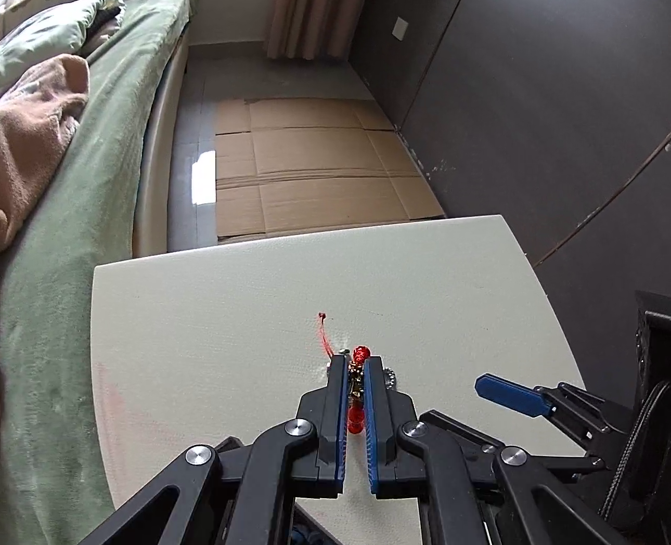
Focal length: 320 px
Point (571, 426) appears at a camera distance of 5.7 inches.
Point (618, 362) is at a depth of 17.6 inches.
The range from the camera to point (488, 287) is 11.5 inches.
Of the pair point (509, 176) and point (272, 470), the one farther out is point (509, 176).
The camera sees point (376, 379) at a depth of 4.0 inches.
